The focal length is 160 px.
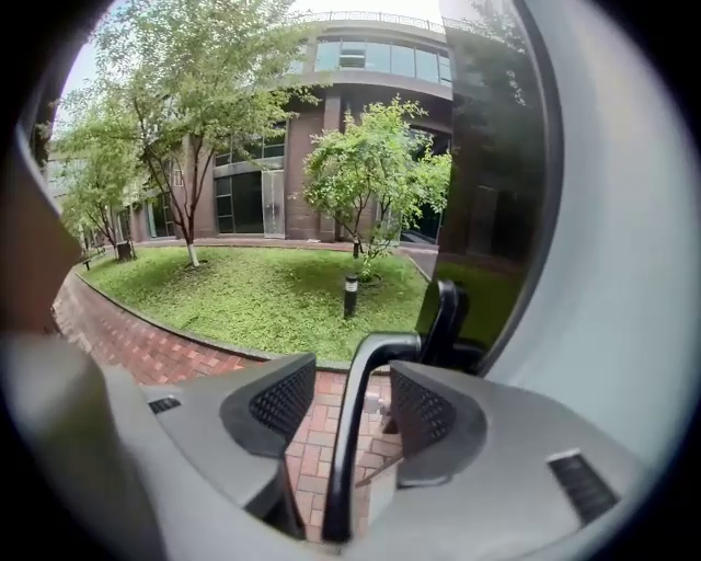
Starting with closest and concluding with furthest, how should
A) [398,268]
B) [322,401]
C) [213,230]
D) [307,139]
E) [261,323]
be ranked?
[322,401] → [261,323] → [398,268] → [307,139] → [213,230]

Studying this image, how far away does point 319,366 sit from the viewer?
48.49 inches

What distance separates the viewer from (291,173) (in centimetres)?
501.7

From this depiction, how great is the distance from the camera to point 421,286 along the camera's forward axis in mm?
2759

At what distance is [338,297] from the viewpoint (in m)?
2.299

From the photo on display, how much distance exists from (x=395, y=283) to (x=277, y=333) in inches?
81.56

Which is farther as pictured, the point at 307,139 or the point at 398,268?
the point at 307,139

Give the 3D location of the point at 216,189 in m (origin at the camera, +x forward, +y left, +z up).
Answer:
(5.182, 5.600, 3.658)

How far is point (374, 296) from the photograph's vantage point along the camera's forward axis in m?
2.388

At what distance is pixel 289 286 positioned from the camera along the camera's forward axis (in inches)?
98.83

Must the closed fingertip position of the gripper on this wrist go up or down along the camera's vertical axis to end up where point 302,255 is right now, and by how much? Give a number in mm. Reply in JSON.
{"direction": "up", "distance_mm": 588}

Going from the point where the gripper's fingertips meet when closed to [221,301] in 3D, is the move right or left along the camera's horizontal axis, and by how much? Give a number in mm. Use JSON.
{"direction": "left", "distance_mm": 1801}

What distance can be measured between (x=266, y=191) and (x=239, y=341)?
5848 mm

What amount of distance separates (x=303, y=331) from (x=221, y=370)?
86.0 centimetres

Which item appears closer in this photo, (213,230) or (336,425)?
(336,425)

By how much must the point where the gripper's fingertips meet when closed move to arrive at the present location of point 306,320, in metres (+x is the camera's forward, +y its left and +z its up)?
(1.687, 0.507, -0.440)

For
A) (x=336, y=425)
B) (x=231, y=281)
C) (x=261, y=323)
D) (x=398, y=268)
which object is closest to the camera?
(x=336, y=425)

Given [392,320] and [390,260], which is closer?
[392,320]

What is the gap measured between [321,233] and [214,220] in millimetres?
4739

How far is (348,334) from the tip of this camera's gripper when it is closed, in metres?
1.615

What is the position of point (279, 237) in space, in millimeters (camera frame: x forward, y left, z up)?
(5977, 2772, 1548)

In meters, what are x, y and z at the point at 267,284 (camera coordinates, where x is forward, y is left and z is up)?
(2.502, 1.360, -0.117)

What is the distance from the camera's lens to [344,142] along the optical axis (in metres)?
1.790

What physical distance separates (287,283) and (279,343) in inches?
51.75

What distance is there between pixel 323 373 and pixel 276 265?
2671mm

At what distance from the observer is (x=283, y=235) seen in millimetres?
5934

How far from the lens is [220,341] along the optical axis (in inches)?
52.33
